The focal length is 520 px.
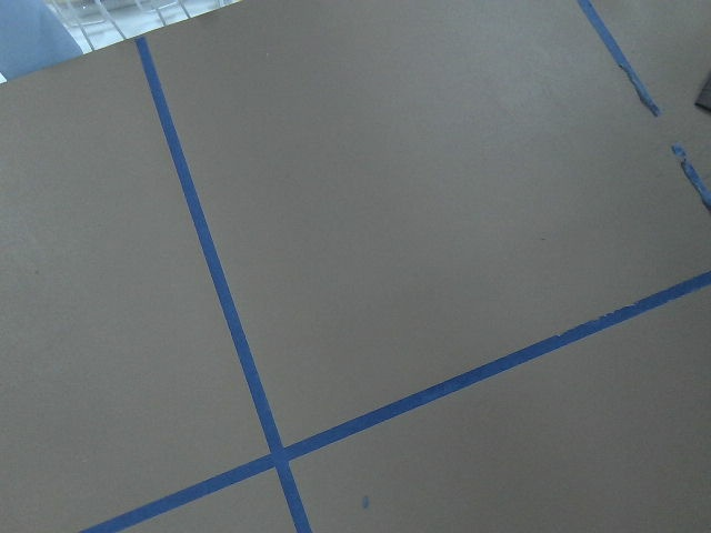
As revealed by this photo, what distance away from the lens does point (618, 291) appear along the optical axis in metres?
0.415

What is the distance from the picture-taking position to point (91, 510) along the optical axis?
0.382 meters

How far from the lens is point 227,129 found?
18.06 inches

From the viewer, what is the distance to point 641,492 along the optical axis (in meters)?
0.378

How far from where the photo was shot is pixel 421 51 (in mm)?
475

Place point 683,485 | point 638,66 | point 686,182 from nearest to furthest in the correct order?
point 683,485 < point 686,182 < point 638,66

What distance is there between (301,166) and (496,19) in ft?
0.759

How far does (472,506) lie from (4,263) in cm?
42.2

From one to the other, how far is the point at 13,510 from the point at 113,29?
444mm

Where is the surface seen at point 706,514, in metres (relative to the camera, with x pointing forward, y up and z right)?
(0.372, -0.178, 0.254)

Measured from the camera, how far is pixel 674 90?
46.1 centimetres

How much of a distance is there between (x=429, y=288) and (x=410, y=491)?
15.5 cm

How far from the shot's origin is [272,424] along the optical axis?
39.5cm

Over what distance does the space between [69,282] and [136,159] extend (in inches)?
4.69

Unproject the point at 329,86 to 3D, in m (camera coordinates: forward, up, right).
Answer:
(0.468, 0.166, -0.024)

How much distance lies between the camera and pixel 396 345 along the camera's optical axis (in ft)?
1.339

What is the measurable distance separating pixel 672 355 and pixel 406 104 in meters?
0.301

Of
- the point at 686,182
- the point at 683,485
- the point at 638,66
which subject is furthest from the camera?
the point at 638,66

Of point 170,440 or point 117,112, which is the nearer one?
point 170,440

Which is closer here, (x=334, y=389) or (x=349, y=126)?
(x=334, y=389)

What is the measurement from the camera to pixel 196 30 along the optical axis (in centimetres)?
48.5

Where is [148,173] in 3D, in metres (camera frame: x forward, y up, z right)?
(0.449, 0.083, -0.181)

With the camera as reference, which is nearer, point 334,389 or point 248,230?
point 334,389
